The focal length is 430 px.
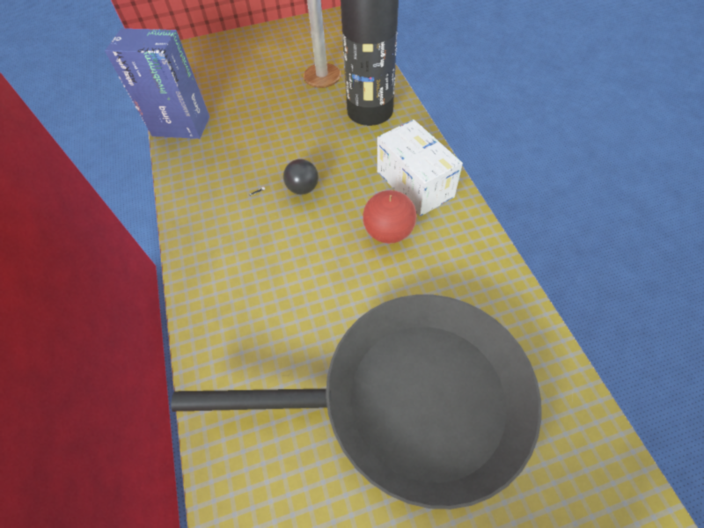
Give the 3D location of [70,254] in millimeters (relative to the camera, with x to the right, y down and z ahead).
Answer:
(-651, -21, 996)

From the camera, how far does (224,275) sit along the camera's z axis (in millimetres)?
632

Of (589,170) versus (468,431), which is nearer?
(468,431)

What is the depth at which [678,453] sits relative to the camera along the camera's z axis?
3.901 ft

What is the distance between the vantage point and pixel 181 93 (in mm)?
714

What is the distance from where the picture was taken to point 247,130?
799 mm

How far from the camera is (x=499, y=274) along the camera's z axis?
0.61m

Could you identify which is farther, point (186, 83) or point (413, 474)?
point (186, 83)

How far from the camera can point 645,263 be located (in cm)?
151.4

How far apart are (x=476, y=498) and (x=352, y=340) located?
0.21 metres

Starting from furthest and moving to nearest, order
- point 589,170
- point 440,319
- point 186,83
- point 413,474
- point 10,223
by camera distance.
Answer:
point 589,170 > point 10,223 > point 186,83 > point 440,319 > point 413,474

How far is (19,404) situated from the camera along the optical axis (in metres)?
0.69

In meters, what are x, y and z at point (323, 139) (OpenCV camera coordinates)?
(-0.052, -0.225, 0.778)

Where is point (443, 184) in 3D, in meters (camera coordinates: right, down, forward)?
(0.136, -0.119, 0.642)

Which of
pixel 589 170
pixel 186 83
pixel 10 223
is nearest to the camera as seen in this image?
pixel 186 83

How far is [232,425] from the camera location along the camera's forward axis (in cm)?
51.7

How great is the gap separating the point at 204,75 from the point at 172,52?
0.23 meters

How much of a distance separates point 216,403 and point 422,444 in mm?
236

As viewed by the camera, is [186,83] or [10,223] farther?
[10,223]

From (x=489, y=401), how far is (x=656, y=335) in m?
1.18

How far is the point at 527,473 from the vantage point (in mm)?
477

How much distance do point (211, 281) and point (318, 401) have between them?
0.26 meters

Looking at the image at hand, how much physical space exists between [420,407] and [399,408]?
0.02 m
